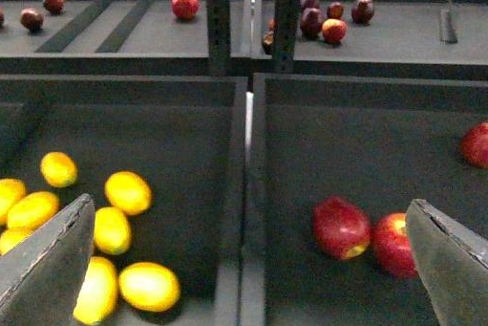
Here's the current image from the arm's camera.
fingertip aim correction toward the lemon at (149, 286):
Left 10 centimeters, then down 35 centimeters
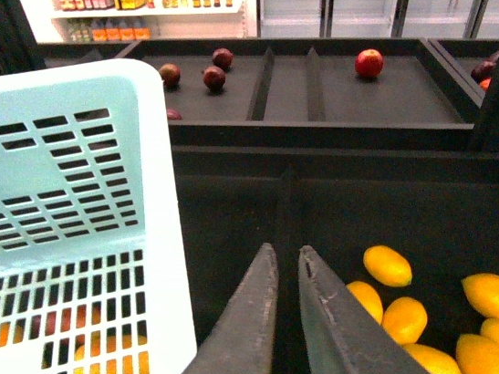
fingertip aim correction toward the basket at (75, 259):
Left 20 centimeters, then down 19 centimeters
